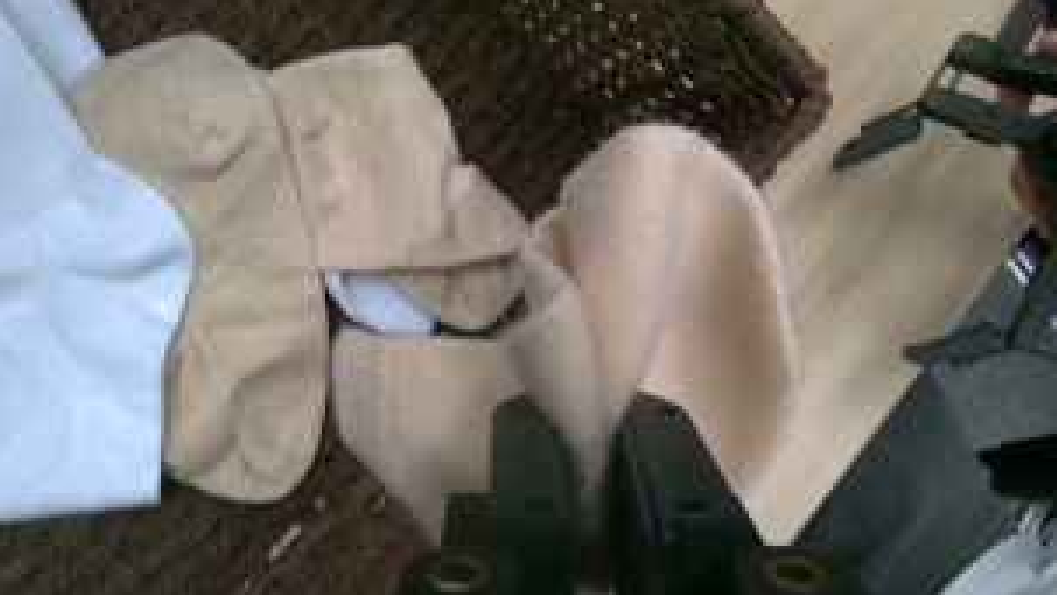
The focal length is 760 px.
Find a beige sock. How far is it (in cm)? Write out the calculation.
Position in the image: (173, 106)
Edges: (157, 43), (276, 496)
Apparent span = sqrt((276 - 157)**2 + (496 - 43)**2) = 468 px
Actual span ~ 16.5 cm
Depth = focal length * actual span / apparent span = 760 * 16.5 / 468 = 26.8 cm
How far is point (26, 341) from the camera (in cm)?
25.8
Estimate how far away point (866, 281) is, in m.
0.400
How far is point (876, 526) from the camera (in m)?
0.491
